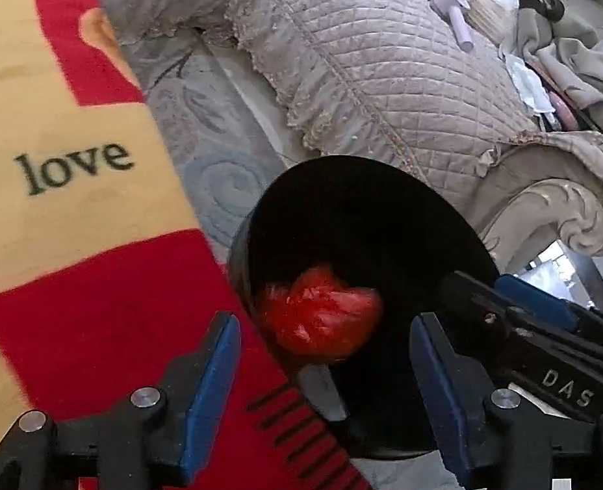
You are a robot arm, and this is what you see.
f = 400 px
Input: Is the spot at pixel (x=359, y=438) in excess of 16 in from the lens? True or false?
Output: false
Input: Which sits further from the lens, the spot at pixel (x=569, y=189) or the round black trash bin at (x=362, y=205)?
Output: spot at pixel (x=569, y=189)
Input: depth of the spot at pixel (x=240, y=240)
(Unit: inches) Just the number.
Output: 8
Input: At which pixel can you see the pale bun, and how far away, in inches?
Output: no pale bun in this image
